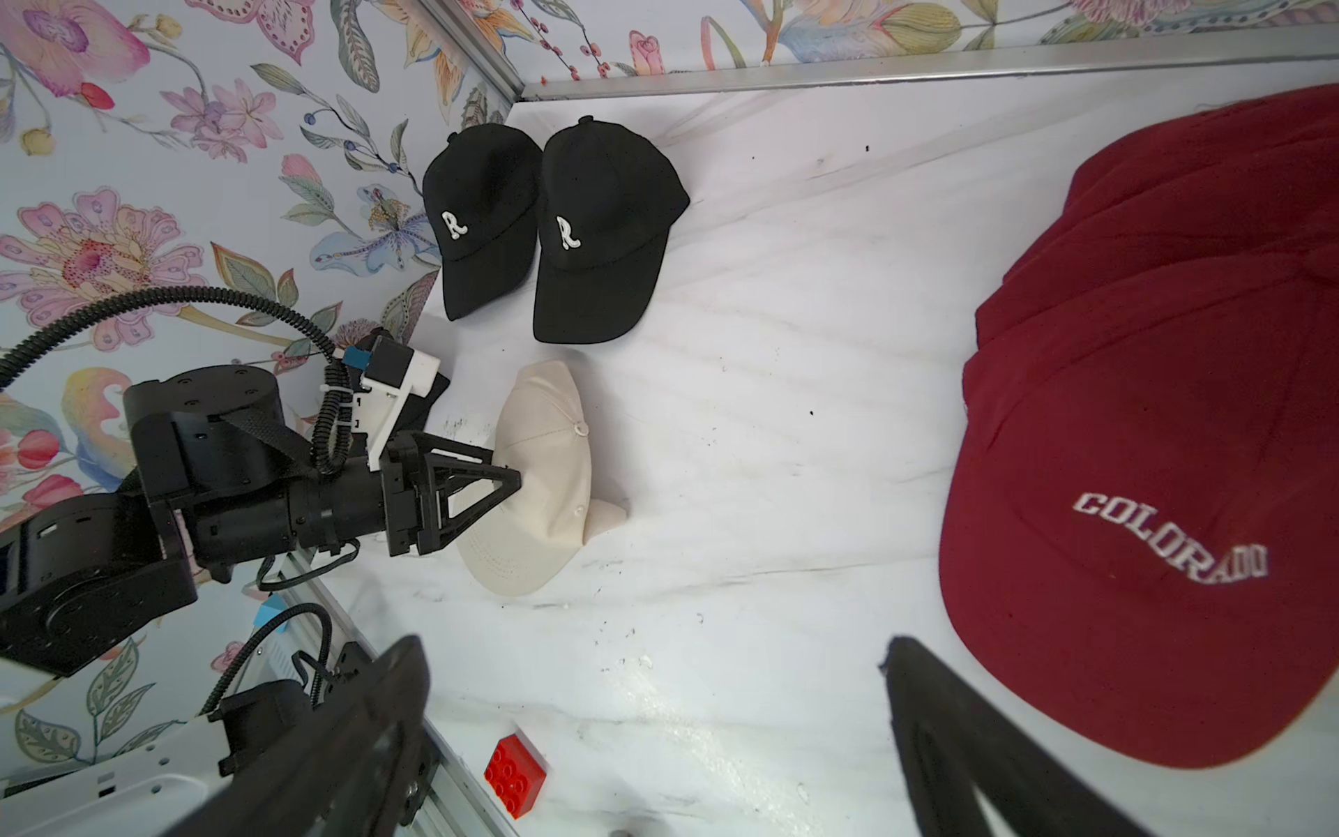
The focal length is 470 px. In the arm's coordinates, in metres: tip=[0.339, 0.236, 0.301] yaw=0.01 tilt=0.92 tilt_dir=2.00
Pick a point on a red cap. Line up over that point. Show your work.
Red cap: pixel (1141, 545)
Going straight down, the gripper lands at: (842, 610)
Gap right in the picture ≈ 0.145 m
Gap up in the picture ≈ 0.033 m
Picture right, in the arm's axes = (cos(yaw), sin(yaw)) = (cos(0.01), sin(0.01)) = (1.000, 0.010)
Picture up, in the arm's axes = (-sin(yaw), cos(yaw)) = (-0.010, 1.000)
Move = gap right · picture right + gap up · picture up = 0.145 · (1.000, 0.010) + 0.033 · (-0.010, 1.000) = (0.145, 0.034) m
Goal = tip + move = (0.339, 0.236) + (0.145, 0.034) = (0.484, 0.270) m
Distance to move = √(0.145² + 0.034²) = 0.149 m
Lined up before the move (within 0.02 m)? 0.149 ≥ 0.02, so no
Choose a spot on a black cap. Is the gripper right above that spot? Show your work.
Black cap: pixel (611, 190)
Going straight down, the gripper lands at: (842, 610)
Gap right in the picture ≈ -0.155 m
Gap up in the picture ≈ 0.343 m
Picture right, in the arm's axes = (cos(yaw), sin(yaw)) = (cos(0.01), sin(0.01)) = (1.000, 0.010)
Picture up, in the arm's axes = (-sin(yaw), cos(yaw)) = (-0.010, 1.000)
Move = gap right · picture right + gap up · picture up = -0.155 · (1.000, 0.010) + 0.343 · (-0.010, 1.000) = (-0.158, 0.341) m
Goal = tip + move = (0.339, 0.236) + (-0.158, 0.341) = (0.181, 0.577) m
Distance to move = √((-0.158)² + 0.341²) = 0.376 m
Lined up (within 0.02 m)? 0.376 ≥ 0.02, so no
